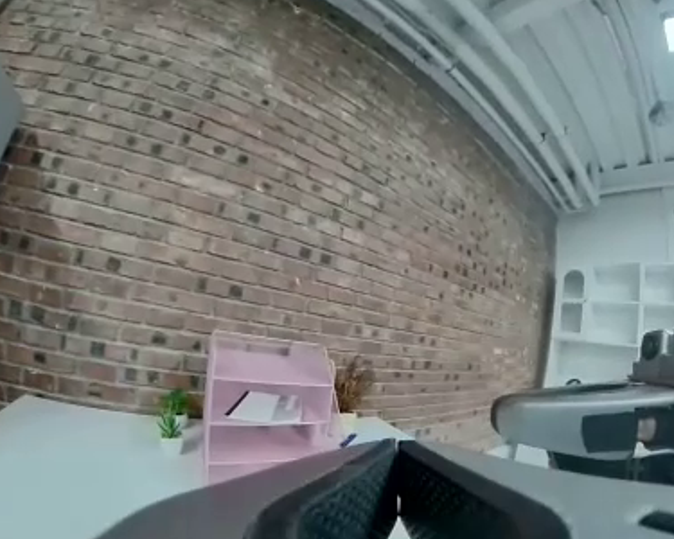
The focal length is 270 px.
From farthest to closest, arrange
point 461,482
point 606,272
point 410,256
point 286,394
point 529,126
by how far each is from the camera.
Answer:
point 606,272
point 529,126
point 410,256
point 286,394
point 461,482

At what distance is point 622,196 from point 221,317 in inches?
119.88

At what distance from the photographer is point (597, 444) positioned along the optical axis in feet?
0.236

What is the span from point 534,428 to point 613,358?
2.351 m

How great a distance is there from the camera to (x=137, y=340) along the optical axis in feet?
2.225

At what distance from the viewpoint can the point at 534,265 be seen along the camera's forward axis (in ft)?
6.008

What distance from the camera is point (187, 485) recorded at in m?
0.406

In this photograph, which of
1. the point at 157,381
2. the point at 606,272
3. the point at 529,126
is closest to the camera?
the point at 157,381

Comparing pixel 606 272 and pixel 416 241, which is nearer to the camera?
pixel 416 241

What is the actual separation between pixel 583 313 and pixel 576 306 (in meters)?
0.122

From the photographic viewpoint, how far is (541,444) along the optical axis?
92mm

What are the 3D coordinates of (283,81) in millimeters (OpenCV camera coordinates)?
(-216, -692, 934)

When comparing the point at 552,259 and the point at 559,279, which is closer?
the point at 559,279

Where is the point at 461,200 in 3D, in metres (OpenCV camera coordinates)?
(0.663, -0.397, 1.381)

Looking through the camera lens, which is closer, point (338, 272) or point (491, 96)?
point (338, 272)

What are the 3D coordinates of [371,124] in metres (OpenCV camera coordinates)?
(0.128, -0.624, 1.114)

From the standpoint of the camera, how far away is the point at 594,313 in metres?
1.523

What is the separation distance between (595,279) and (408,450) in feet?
8.344

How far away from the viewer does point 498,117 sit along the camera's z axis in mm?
1410

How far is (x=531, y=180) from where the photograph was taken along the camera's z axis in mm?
1915

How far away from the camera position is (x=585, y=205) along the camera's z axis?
6.057 feet

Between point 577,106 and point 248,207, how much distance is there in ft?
7.301

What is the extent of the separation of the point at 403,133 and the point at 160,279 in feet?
3.718
